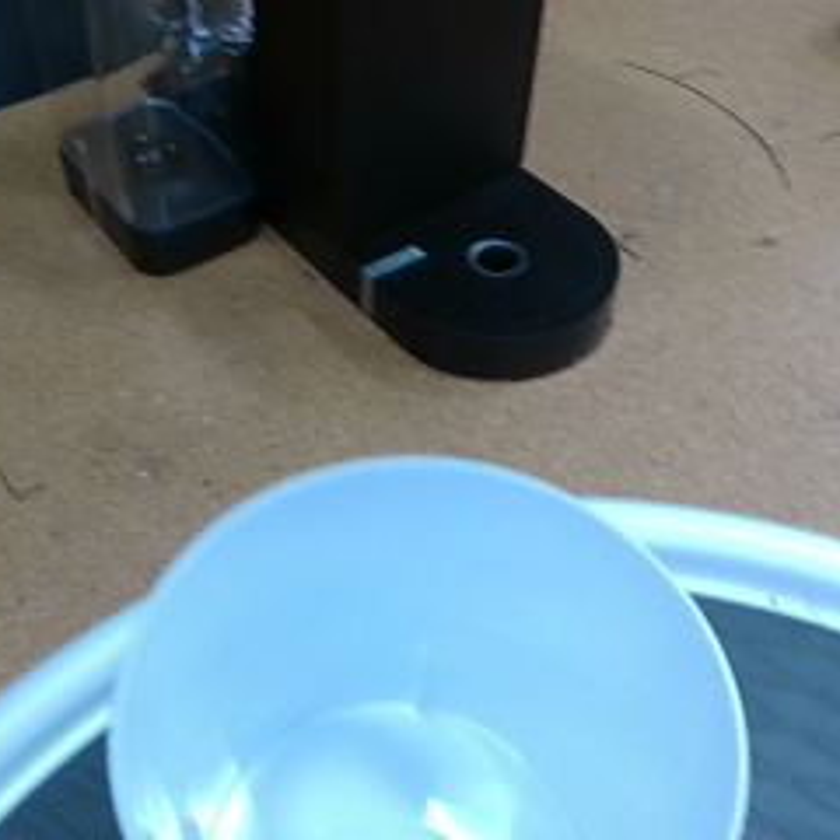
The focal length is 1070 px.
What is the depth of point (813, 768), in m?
0.200
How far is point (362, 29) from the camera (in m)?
0.456
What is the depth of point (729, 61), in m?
0.697
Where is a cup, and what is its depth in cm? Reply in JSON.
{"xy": [404, 649], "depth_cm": 18.3}
